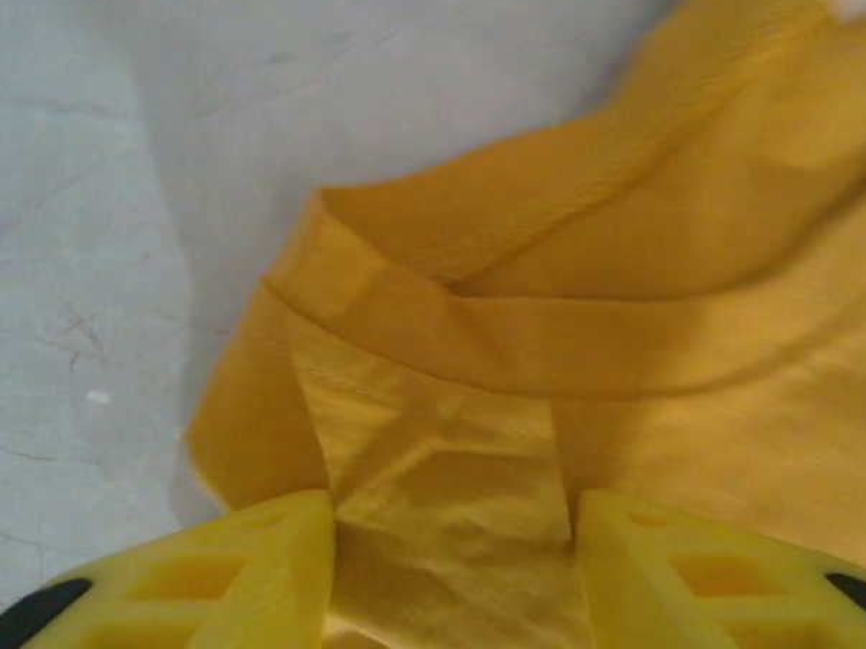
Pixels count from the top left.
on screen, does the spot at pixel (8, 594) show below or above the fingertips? Below.
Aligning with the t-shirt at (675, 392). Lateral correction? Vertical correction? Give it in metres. Right 0.043 m / up 0.009 m.
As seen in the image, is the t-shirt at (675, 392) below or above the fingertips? Above.
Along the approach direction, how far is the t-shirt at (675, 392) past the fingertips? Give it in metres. 0.023 m.
